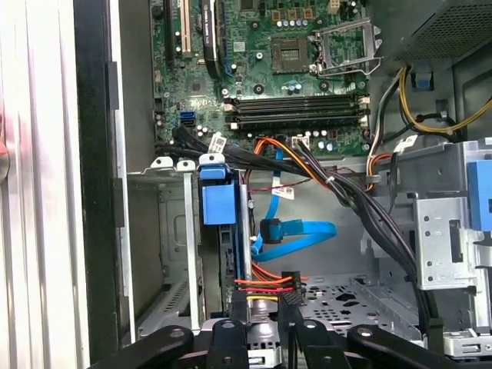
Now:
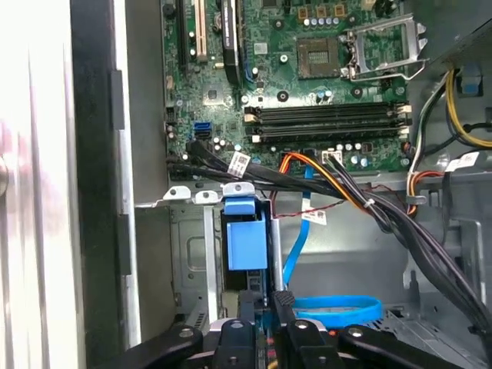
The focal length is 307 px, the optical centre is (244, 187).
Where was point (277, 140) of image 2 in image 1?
[253, 127]
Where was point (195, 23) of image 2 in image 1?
[181, 23]
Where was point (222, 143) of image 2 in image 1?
[204, 130]
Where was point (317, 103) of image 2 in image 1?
[288, 95]
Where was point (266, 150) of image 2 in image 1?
[244, 136]
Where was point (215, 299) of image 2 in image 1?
[193, 249]
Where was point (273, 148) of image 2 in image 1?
[249, 134]
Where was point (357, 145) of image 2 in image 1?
[323, 132]
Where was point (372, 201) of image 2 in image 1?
[332, 178]
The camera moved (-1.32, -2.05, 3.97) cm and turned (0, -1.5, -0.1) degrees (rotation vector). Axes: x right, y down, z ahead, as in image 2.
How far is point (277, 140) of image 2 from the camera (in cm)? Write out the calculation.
Same point in image 1: (253, 127)
Lens distortion: small
Corrected for the turn = (253, 127) rotated by (0, 1.5, 0.1) degrees = (261, 127)
Shift in x = 261 - 277 = -16 px
Pixels from centre = 261 - 244 = 17 px
Depth = (focal length * move right - pixels from centre * move ahead) / shift = (307 * (-1.32) - 17 * 3.97) / (-16) = (-405.24 - 67.49) / (-16) = -472.73 / (-16) = 29.5 cm
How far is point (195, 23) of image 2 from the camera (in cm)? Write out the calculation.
Same point in image 1: (181, 23)
Lens distortion: small
Corrected for the turn = (181, 23) rotated by (0, 1.5, 0.1) degrees = (190, 24)
Shift in x = 190 - 195 = -5 px, too small to triangulate
Estimated depth ~ 30.6 cm
